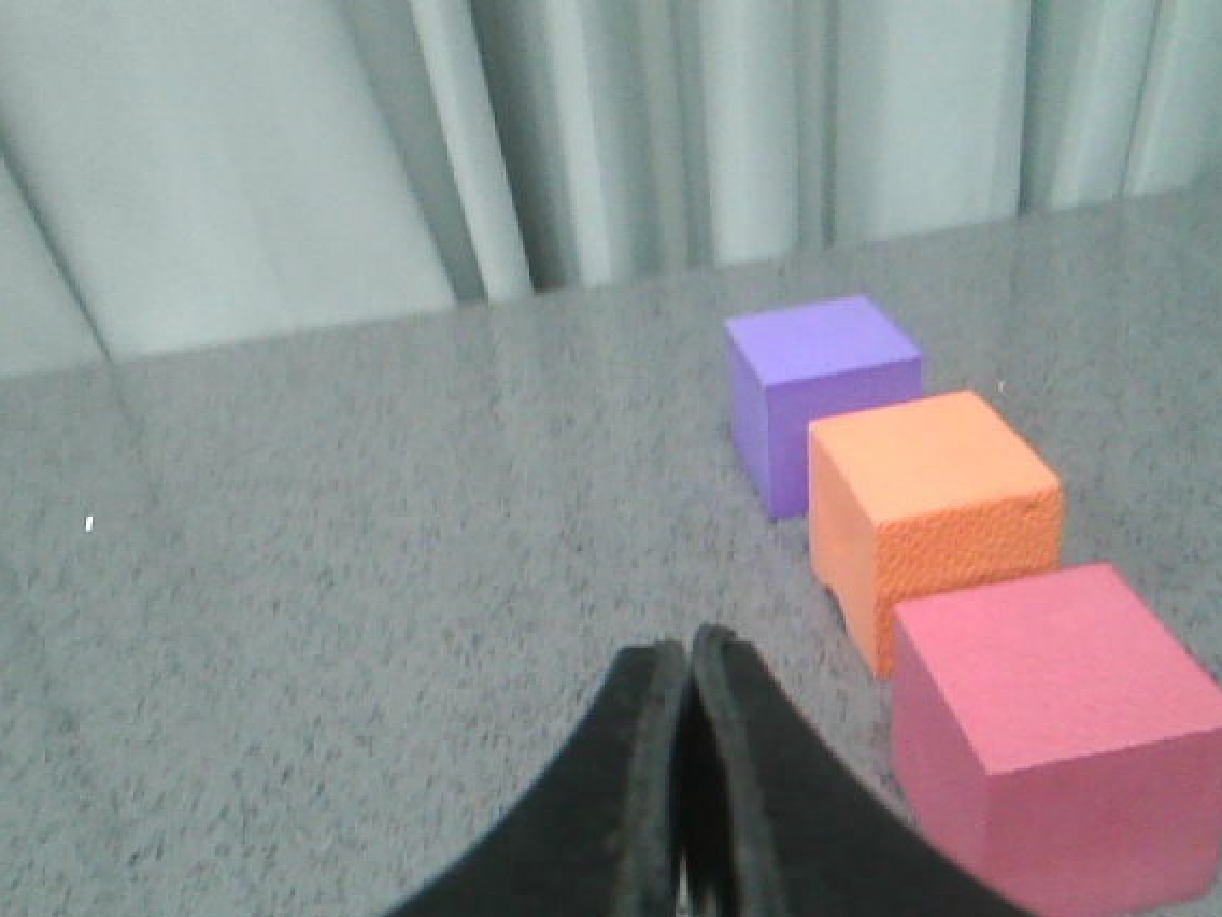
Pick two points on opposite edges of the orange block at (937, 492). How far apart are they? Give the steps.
Actual size ≈ 8.3 cm
Opposite edges: (816, 570), (1021, 439)
Apparent size = √((1021 - 816)² + (570 - 439)²) = 243 px
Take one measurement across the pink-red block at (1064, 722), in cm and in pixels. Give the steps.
Actual size ≈ 8.1 cm
Opposite edges: (1036, 577), (1102, 915)
Apparent size = √((1102 - 1036)² + (915 - 577)²) = 344 px
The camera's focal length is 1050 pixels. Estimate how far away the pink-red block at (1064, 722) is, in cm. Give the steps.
Distance from the camera = focal length × actual size / apparent size = 1050 × 8.1 / 344 = 24.7 cm
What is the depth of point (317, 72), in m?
0.547
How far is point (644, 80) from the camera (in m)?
0.610
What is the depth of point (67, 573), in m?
0.426
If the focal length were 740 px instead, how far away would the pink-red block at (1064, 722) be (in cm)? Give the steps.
Distance from the camera = focal length × actual size / apparent size = 740 × 8.1 / 344 = 17.4 cm
